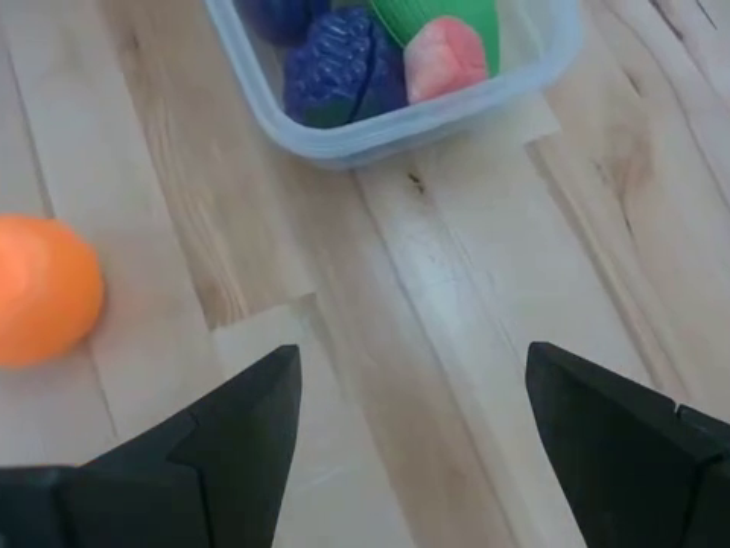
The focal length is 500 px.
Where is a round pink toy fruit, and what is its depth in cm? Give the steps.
Location: (446, 66)
Edges: (406, 68), (481, 43)
Size in the image = sqrt((481 - 406)^2 + (68 - 43)^2) = 79 px
Real size ≈ 2.7 cm
Distance from the camera = focal length * real size / size in the image = 500 * 2.7 / 79 = 17.1 cm
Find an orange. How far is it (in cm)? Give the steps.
Location: (6, 274)
Edges: (7, 215), (7, 367)
Size in the image = 367 - 215 = 152 px
Real size ≈ 4.9 cm
Distance from the camera = focal length * real size / size in the image = 500 * 4.9 / 152 = 16.1 cm
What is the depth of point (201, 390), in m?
0.187
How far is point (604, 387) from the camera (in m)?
0.081
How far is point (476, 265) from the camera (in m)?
0.205
